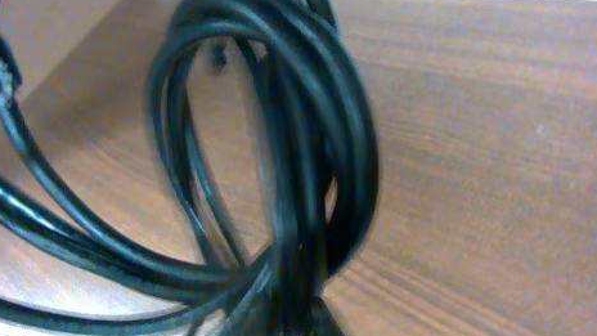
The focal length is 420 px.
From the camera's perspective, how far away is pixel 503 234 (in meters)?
0.374

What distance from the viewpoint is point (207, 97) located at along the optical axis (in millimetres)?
639

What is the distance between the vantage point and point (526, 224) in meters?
0.372

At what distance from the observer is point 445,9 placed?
56.0cm

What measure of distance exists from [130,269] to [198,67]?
60.7cm

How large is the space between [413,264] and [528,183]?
0.132m

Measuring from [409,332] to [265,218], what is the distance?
0.196 metres

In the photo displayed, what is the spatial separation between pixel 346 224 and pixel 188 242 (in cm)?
42.8

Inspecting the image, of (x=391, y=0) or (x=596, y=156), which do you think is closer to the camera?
(x=596, y=156)

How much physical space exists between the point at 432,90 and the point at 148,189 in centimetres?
39.0

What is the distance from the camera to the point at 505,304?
1.126 ft

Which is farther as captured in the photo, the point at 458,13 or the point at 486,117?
the point at 458,13

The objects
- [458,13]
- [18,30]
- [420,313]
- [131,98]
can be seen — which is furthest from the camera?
[18,30]

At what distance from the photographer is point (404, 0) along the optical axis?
1.969 feet

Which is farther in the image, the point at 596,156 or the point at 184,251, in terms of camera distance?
the point at 184,251

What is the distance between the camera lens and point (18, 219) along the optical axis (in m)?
0.130

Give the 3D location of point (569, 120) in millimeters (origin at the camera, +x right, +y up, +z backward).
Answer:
(267, 47, -412)

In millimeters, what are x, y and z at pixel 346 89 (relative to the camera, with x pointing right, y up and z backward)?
(10, 17, -88)

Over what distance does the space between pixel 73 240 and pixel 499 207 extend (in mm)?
365

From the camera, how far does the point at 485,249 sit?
0.373 m

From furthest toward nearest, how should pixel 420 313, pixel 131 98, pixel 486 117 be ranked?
pixel 131 98, pixel 486 117, pixel 420 313

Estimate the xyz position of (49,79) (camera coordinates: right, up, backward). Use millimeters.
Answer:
(-526, 188, -868)

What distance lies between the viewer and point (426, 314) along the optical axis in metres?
0.360
